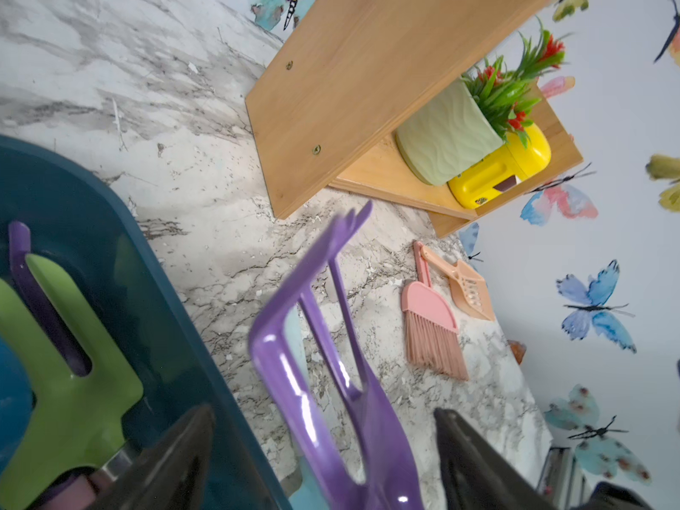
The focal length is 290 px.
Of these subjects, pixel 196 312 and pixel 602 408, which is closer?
pixel 196 312

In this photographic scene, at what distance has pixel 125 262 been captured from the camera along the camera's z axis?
0.425ft

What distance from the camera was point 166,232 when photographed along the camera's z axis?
0.664 ft

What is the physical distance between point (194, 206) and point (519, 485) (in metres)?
0.241

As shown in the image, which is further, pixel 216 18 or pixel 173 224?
pixel 216 18

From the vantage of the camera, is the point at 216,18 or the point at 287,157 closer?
the point at 287,157

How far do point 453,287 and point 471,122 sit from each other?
260mm

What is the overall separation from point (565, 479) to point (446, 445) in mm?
618

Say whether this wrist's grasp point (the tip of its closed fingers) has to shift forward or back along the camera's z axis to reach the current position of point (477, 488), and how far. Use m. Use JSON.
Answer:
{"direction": "back", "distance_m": 0.025}

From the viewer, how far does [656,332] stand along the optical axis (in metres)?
0.494

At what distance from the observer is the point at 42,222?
135mm

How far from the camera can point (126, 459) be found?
121 millimetres

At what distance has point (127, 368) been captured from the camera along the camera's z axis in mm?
146

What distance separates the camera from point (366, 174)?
29.5 centimetres

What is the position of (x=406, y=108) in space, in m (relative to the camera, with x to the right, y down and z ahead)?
(0.046, -0.097, 0.208)

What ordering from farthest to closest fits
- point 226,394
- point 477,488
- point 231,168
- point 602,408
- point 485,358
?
point 602,408, point 485,358, point 231,168, point 226,394, point 477,488

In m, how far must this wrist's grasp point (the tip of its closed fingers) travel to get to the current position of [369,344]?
0.219

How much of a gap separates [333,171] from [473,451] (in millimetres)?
207

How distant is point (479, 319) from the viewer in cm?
51.5

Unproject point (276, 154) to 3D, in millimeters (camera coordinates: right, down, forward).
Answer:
(-64, -94, 285)

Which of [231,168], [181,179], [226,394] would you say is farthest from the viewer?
[231,168]

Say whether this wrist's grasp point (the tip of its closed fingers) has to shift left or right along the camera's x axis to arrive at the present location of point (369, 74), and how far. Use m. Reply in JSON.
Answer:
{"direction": "right", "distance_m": 0.029}

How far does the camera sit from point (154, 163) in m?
0.217

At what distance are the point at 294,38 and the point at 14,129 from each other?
0.755ft

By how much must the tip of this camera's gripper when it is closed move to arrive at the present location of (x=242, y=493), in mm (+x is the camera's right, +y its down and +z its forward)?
(-42, 57, 41)

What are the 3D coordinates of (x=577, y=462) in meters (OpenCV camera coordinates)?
(0.443, 0.365, 0.561)

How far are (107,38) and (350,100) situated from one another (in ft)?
0.693
